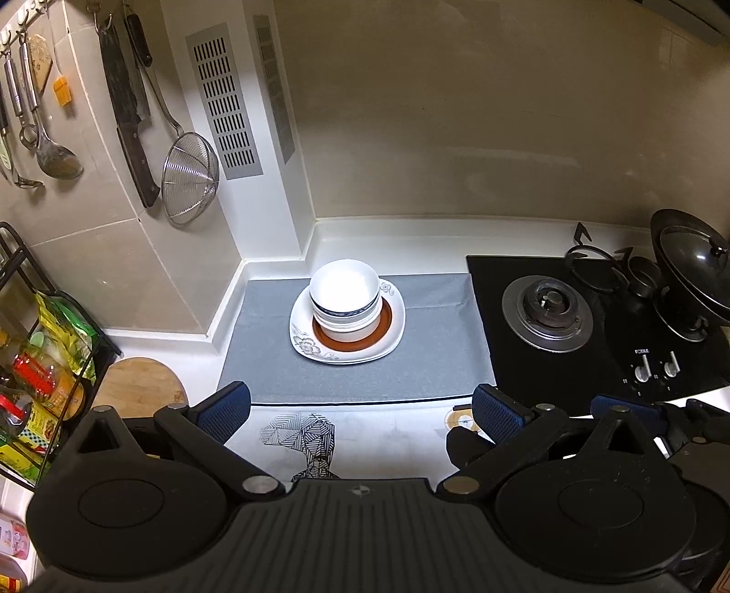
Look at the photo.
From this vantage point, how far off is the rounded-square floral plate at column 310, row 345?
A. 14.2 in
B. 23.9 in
B
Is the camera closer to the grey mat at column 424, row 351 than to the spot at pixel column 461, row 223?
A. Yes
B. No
A
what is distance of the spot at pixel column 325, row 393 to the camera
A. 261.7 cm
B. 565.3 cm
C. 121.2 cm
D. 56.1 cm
D
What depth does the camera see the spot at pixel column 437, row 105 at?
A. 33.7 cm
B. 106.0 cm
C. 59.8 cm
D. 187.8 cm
C
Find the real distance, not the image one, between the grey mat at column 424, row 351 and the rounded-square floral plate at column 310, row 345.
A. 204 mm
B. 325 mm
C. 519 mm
A
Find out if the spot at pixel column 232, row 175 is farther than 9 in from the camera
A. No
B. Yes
B
